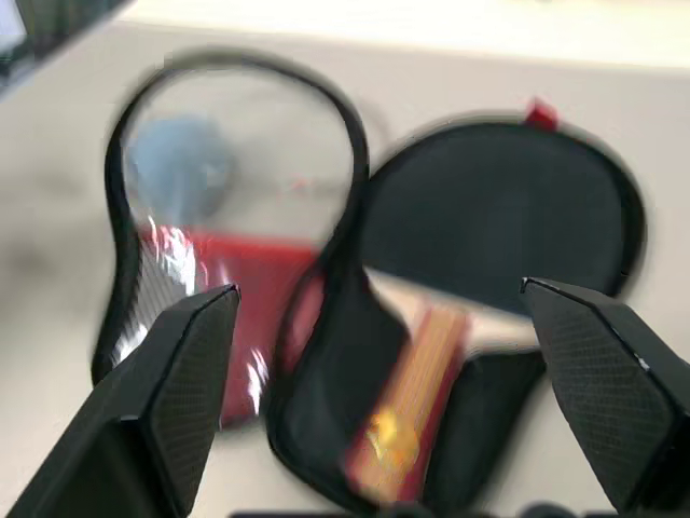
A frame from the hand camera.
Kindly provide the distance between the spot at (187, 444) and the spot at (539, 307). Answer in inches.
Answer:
roughly 3.2 in
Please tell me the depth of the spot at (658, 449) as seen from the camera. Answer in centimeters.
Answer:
roughly 6.2 cm
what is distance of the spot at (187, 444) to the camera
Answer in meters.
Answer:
roughly 0.071 m
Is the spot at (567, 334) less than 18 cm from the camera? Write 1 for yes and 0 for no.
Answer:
1
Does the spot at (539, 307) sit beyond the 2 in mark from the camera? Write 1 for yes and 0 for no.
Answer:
1
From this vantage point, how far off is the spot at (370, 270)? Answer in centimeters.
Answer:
roughly 25.7 cm
